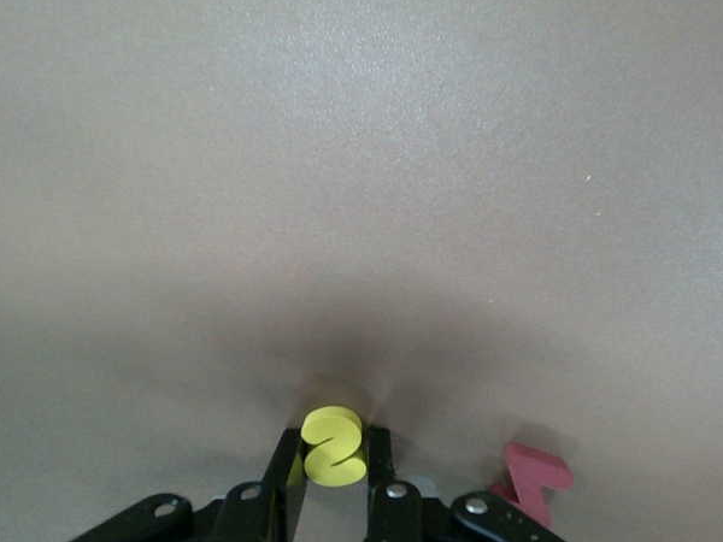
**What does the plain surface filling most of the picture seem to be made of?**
It appears to be a smooth, slightly glossy material, possibly plastic or a laminate.

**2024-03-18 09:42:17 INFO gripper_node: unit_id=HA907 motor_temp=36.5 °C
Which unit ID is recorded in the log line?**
The recorded unit ID is HA907.

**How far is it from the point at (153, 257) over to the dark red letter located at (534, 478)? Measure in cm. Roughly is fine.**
Around 14 centimetres.

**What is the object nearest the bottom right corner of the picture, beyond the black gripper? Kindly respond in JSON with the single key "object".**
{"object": "pinkish-red angular piece shaped like a letter or number"}

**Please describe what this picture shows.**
A black robotic gripper holds a yellow, S-shaped piece between its fingers above a plain greyish surface, with a pinkish-red, angular character-shaped piece lying to the right.

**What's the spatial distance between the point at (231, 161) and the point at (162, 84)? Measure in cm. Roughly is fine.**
That's roughly 3 centimetres.

